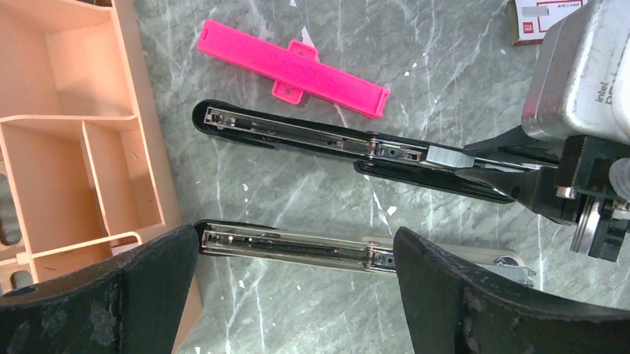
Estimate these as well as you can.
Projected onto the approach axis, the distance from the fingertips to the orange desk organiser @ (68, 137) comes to 10.5 cm.
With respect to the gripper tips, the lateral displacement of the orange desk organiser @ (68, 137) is 17.1 cm to the left.
